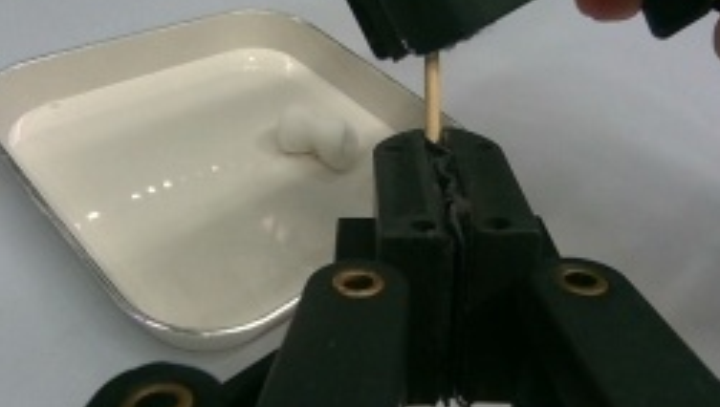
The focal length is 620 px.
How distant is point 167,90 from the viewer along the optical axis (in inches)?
10.51

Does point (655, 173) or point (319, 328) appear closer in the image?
point (319, 328)

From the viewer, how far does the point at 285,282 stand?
0.672 ft

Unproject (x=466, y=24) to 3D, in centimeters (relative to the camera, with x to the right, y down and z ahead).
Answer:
(1.7, -2.8, 9.7)

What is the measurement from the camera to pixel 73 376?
171 mm

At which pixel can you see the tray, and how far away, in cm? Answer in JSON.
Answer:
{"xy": [55, 93], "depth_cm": 24.5}

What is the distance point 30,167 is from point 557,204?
20.5 cm

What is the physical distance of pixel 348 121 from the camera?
271 millimetres

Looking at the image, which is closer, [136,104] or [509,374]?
[509,374]

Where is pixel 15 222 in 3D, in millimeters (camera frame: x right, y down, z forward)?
(-112, 6, 204)

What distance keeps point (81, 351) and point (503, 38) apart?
0.940 feet

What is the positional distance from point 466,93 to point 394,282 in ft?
0.832

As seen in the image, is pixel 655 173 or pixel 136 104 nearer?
pixel 136 104

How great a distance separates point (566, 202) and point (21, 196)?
0.210 metres

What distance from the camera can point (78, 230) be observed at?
0.204 m

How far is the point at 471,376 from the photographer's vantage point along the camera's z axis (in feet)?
0.271

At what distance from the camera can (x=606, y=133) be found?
311mm

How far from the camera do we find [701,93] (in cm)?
36.2
